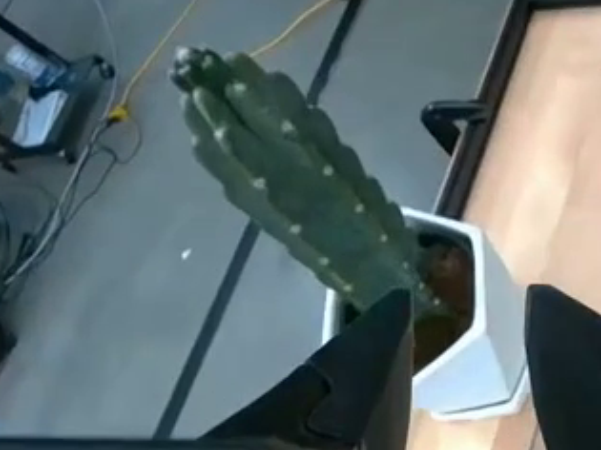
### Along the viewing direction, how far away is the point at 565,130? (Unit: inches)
22.5 in

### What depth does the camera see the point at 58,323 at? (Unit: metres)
2.626 m

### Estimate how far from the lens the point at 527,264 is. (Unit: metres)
0.537 m

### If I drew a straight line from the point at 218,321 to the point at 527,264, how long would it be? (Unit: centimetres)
162.8 cm

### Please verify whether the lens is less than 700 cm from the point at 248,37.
yes

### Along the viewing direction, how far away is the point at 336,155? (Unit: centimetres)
32.7 cm

